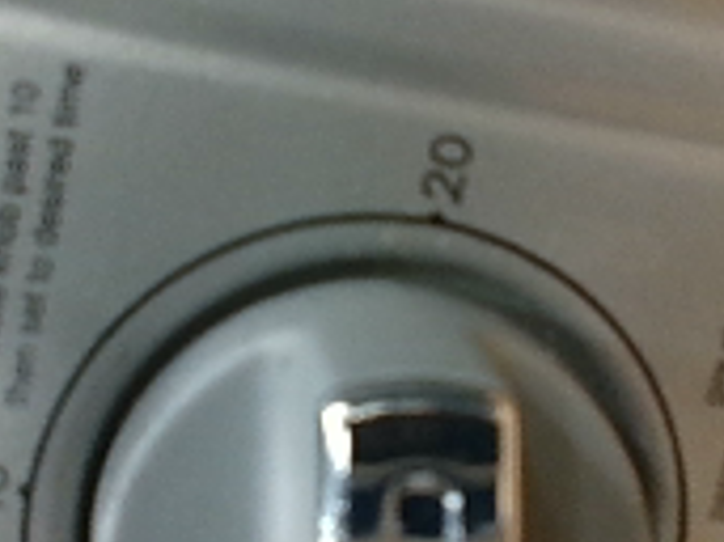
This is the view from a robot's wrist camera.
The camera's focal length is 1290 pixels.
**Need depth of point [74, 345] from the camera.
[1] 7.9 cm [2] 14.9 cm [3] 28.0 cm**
[1] 7.9 cm

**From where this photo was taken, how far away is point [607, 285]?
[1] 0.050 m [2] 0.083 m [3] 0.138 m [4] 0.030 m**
[2] 0.083 m

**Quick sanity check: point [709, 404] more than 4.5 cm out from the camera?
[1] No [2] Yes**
[2] Yes

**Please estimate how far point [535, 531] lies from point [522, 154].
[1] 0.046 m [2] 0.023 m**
[2] 0.023 m

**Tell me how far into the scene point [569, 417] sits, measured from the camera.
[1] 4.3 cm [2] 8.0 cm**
[2] 8.0 cm

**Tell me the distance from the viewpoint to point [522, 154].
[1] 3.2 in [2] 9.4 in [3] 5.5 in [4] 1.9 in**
[1] 3.2 in

